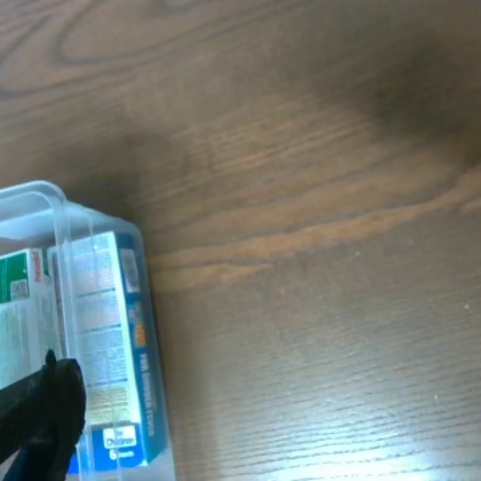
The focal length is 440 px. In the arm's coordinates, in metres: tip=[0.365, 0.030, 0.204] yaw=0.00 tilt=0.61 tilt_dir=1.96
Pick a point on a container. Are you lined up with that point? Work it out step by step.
Container: at (11, 219)
Spot straight below the gripper: (376, 329)
Offset right in the image ≈ -0.244 m
Offset up in the image ≈ 0.073 m
Image right, in the arm's axes = (cos(yaw), sin(yaw)) = (cos(0.00), sin(0.00)) = (1.000, 0.000)
Image up, in the arm's axes = (-sin(yaw), cos(yaw)) = (0.000, 1.000)
Move = offset right × image right + offset up × image up = -0.244 × (1.000, 0.000) + 0.073 × (0.000, 1.000) = (-0.244, 0.073) m
Target = tip + move = (0.365, 0.030) + (-0.244, 0.073) = (0.121, 0.103) m
Distance to move = √((-0.244)² + 0.073²) = 0.255 m
Lined up (within 0.02 m)? 0.255 ≥ 0.02, so no
